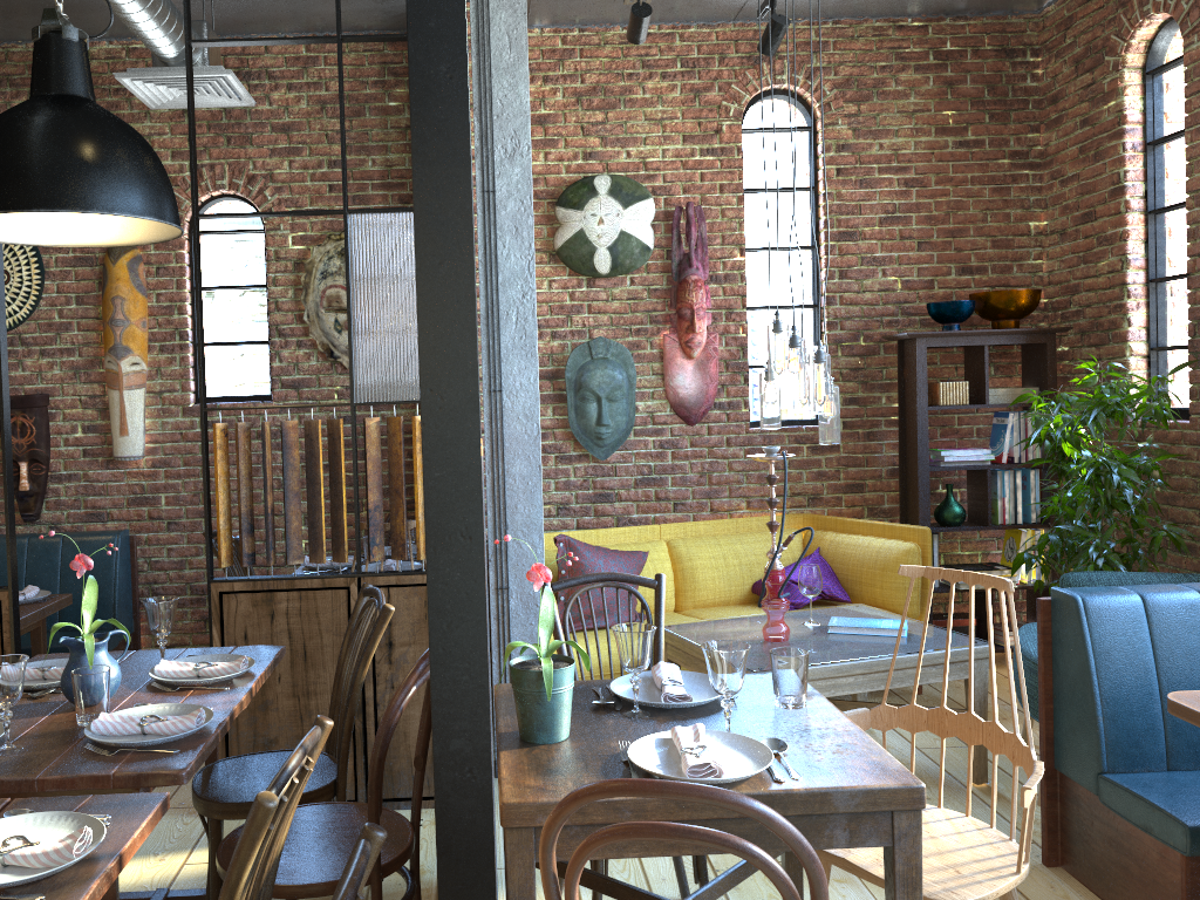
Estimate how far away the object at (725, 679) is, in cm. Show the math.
Edge pixels: (730, 640), (727, 731)
True size ≈ 18.0 cm
Apparent size = √((730 - 727)² + (731 - 640)²) = 91 px
Focal length ≈ 1030 px
Distance from the camera = focal length · true size / apparent size = 1030 · 18.0 / 91 = 203.7 cm
